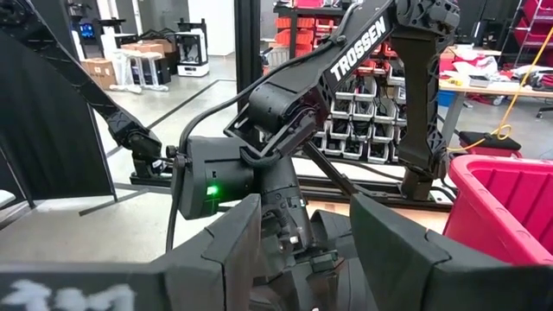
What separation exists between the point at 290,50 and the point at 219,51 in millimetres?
3171

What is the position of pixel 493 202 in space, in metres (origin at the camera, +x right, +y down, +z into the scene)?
(0.215, 0.045, 0.275)

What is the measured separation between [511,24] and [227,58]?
4287 millimetres

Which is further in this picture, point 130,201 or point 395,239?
point 130,201

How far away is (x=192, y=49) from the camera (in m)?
4.737

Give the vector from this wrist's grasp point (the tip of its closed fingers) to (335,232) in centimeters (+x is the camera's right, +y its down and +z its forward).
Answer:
(8.0, 9.9, 32.3)

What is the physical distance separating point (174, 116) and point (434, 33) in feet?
10.582

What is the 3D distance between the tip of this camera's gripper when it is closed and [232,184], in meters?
0.163

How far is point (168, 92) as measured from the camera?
4.069 metres

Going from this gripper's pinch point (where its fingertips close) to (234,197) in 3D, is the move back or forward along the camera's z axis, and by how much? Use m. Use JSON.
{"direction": "forward", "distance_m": 0.164}

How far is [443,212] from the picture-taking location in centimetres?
58.1

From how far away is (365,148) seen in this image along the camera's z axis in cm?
219.2

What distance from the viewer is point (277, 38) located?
231.0 centimetres

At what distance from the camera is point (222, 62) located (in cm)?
511.3

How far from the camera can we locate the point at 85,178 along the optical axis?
172.3cm

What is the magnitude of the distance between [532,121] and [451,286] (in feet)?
14.974

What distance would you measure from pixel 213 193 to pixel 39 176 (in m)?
1.993

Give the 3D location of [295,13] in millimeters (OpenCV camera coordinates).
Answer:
(135, -1100, 2133)

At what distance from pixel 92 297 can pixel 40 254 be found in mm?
1913

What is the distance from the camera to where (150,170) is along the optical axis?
61.7 centimetres

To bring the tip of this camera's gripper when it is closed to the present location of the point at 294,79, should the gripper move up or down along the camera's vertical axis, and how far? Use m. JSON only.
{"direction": "up", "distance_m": 0.099}

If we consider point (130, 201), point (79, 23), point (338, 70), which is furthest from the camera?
point (79, 23)

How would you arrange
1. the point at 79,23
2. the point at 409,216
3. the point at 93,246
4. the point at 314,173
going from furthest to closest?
the point at 79,23
the point at 93,246
the point at 314,173
the point at 409,216

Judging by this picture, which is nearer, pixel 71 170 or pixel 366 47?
pixel 366 47

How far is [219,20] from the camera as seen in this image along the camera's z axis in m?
4.786

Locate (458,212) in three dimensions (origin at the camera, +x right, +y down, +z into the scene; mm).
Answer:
(228, 69, 349)

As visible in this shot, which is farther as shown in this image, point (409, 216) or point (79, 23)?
point (79, 23)
